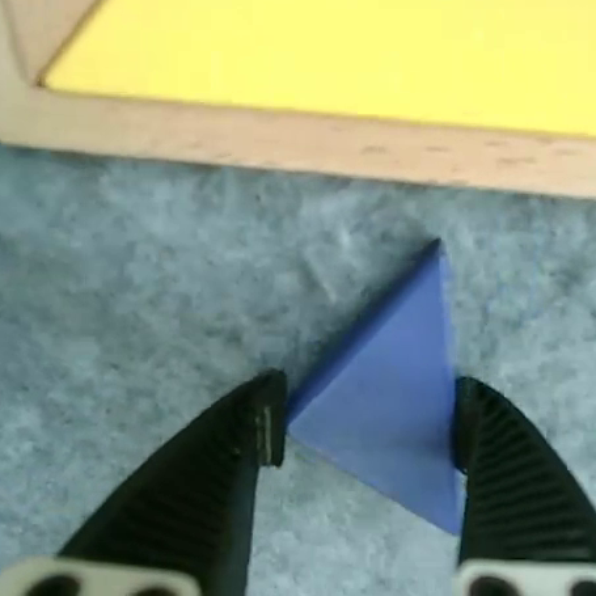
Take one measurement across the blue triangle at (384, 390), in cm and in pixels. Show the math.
Physical span ≈ 3.2 cm
Opposite edges: (294, 396), (454, 387)
Apparent span = √((454 − 294)² + (396 − 387)²) = 160 px
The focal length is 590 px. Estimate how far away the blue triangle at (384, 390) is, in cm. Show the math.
Distance from the camera = focal length × physical span ÷ apparent span = 590 × 3.2 ÷ 160 = 11.8 cm
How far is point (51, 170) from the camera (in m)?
0.101
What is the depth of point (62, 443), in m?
0.139
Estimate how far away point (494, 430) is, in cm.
10.4
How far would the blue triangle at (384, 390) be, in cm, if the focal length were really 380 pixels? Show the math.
Distance from the camera = focal length × physical span ÷ apparent span = 380 × 3.2 ÷ 160 = 7.6 cm
